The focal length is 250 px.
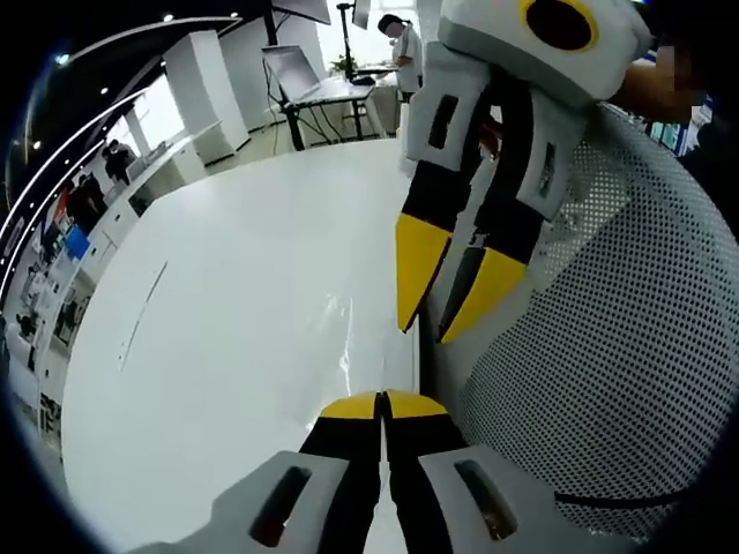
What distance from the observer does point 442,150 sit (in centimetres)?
10.1

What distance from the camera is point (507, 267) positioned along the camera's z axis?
112mm

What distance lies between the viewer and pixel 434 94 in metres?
0.089

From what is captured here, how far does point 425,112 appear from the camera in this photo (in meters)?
0.094

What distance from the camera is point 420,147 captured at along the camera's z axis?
0.103m

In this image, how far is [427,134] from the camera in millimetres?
100

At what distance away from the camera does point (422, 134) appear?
3.94 inches

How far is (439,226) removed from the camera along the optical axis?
116mm

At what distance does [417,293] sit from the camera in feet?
0.434
